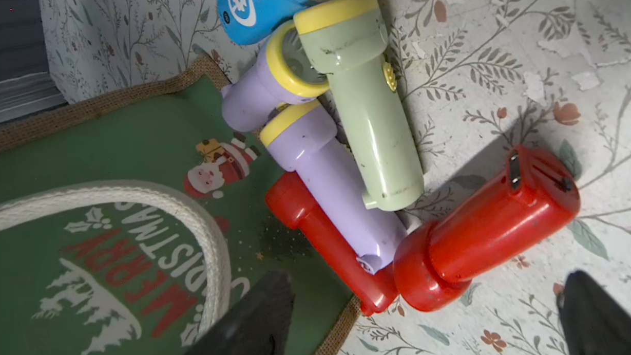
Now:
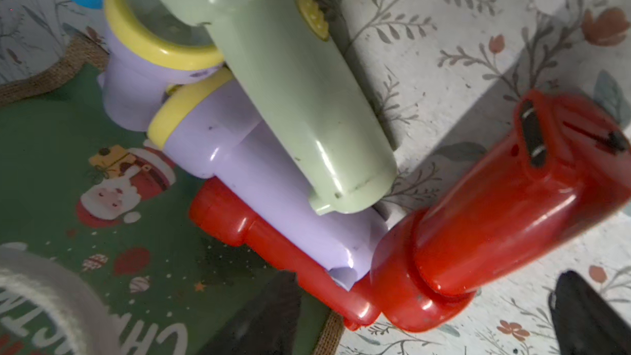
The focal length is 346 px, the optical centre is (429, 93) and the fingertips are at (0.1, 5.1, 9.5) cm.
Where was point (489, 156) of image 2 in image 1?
[488, 184]
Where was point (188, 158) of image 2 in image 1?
[282, 154]
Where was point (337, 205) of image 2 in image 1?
[380, 202]
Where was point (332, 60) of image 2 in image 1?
[396, 105]
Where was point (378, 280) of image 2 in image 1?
[398, 268]
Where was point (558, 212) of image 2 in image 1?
[525, 221]
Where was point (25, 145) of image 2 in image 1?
[160, 127]
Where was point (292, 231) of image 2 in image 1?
[340, 221]
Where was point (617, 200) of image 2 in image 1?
[564, 219]
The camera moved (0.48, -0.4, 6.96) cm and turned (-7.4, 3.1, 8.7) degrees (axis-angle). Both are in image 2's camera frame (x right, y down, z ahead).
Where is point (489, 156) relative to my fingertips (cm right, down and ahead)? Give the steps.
In image 1: (488, 184)
Lens distortion: small, but non-square pixels can throw off triangulation
Depth by eye ~ 11.7 cm
Right of the camera = (x - centre x) * depth / focal length = (489 - 429) * 11.7 / 346 = 2.0 cm
Down from the camera = (y - centre y) * depth / focal length = (156 - 93) * 11.7 / 346 = 2.1 cm
From the fingertips = (right, down, depth) - fingertips = (2.0, 2.1, 11.7) - (0.1, 5.1, 9.5) = (1.9, -3.0, 2.2) cm
Between the fingers? no
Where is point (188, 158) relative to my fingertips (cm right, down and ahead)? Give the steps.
In image 1: (282, 154)
Lens distortion: small
With the camera's turn undone = (282, 154) rotated by (7.4, -3.1, -8.7) degrees = (270, 133)
Shift in x = 270 - 188 = 82 px
Pixels from centre = 270 - 429 = -159 px
Depth = (focal length * move right - pixels from centre * move ahead) / shift = (346 * 0.48 - (-159) * 6.96) / 82 = (166.08 - (-1106.64)) / 82 = 1272.72 / 82 = 15.5 cm
Right of the camera ~ -10.8 cm
Down from the camera ~ 2.7 cm
From the fingertips = (right, down, depth) - fingertips = (-10.8, 2.7, 15.5) - (0.1, 5.1, 9.5) = (-10.9, -2.4, 6.0) cm
Between the fingers? no
